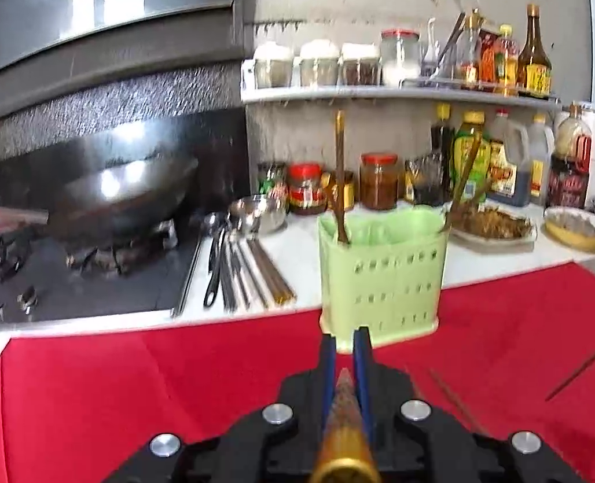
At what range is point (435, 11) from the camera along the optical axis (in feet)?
2.344

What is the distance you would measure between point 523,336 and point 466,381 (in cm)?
11.9

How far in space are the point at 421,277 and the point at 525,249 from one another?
37.6 cm

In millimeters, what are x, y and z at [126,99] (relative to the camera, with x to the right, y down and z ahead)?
(-410, -333, 726)

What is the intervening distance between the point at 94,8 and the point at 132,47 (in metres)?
0.150

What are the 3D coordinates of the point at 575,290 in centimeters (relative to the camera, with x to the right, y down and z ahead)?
(44.0, 7.5, 43.9)

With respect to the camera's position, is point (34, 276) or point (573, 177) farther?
point (573, 177)

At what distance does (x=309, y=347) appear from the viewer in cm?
40.6

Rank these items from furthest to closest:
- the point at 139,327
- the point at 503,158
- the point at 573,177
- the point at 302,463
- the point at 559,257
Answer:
the point at 503,158 → the point at 573,177 → the point at 559,257 → the point at 139,327 → the point at 302,463

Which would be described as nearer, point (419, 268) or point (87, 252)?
point (419, 268)

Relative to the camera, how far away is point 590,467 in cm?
18.8

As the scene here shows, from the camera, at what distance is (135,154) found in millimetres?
778

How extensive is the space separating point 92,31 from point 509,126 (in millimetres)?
1046

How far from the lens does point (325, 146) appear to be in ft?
2.740

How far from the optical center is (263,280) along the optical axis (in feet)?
1.853

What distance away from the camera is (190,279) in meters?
0.584

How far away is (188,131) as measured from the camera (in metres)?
0.778

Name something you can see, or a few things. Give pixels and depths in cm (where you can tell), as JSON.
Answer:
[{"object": "steel wok", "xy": [121, 198]}, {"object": "chopstick", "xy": [344, 452], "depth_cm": 5.8}]
